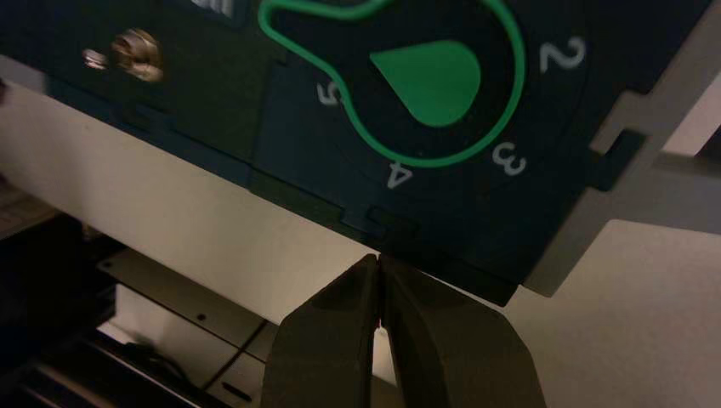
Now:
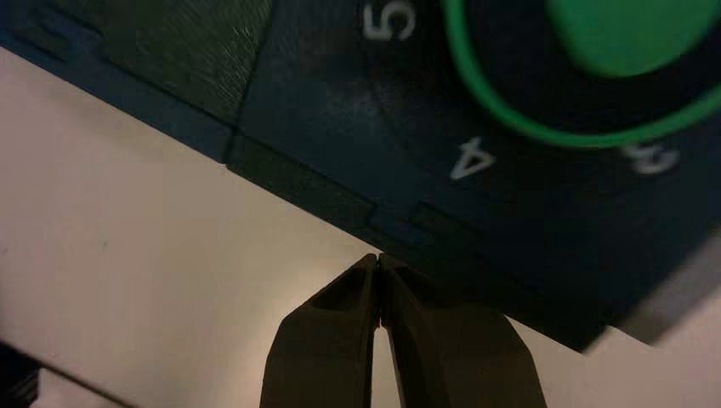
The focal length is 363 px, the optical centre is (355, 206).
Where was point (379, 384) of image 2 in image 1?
hidden
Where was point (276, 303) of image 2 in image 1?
hidden
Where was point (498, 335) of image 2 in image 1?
on the gripper
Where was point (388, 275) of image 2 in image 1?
on the gripper
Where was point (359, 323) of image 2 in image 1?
on the gripper
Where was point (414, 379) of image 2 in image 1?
on the gripper
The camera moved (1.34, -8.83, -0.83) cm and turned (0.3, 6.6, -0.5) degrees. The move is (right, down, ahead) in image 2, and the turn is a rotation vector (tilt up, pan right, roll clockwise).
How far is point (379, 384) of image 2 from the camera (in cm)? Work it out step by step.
Match in image 1: hidden, so can't triangulate
Estimated depth ≈ 22.0 cm
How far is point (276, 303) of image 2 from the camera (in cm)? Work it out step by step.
Match in image 1: hidden, so can't triangulate
Estimated depth ≈ 21.7 cm
